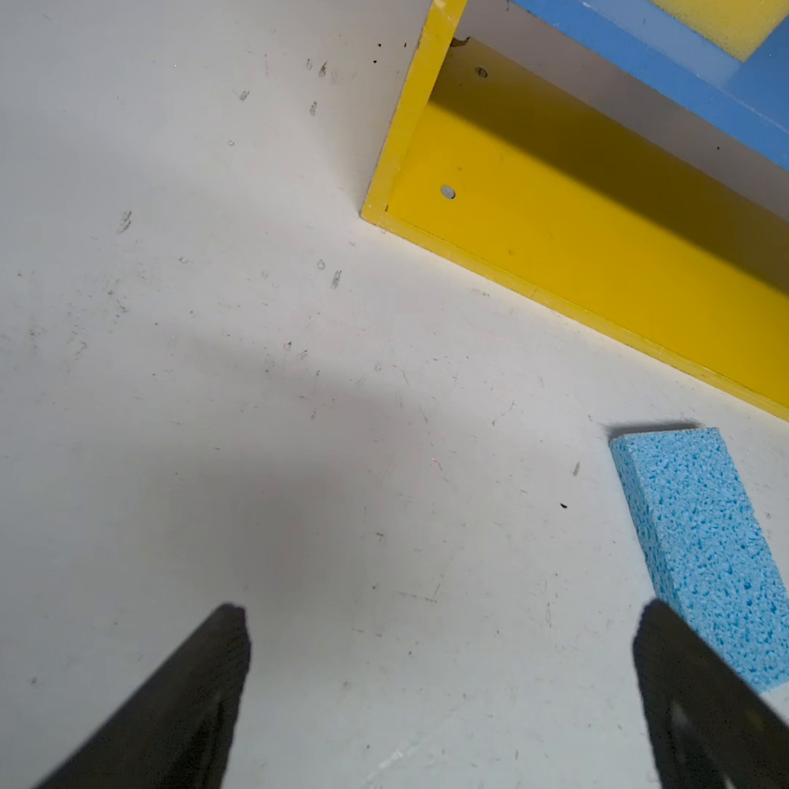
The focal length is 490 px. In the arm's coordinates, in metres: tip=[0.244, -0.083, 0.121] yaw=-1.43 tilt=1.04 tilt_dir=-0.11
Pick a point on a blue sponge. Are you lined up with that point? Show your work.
Blue sponge: at (714, 570)
Spot straight below the gripper: (324, 633)
Offset right in the image ≈ 0.194 m
Offset up in the image ≈ 0.027 m
Image right, in the arm's axes = (cos(yaw), sin(yaw)) = (cos(-1.43), sin(-1.43)) = (0.140, -0.990)
Image up, in the arm's axes = (-sin(yaw), cos(yaw)) = (0.990, 0.140)
Move = offset right * image right + offset up * image up = 0.194 * (0.140, -0.990) + 0.027 * (0.990, 0.140) = (0.054, -0.188) m
Goal = tip + move = (0.244, -0.083) + (0.054, -0.188) = (0.298, -0.271) m
Length of the move = sqrt(0.054^2 + (-0.188)^2) = 0.196 m
Lined up (within 0.02 m)? 0.196 >= 0.02, so no
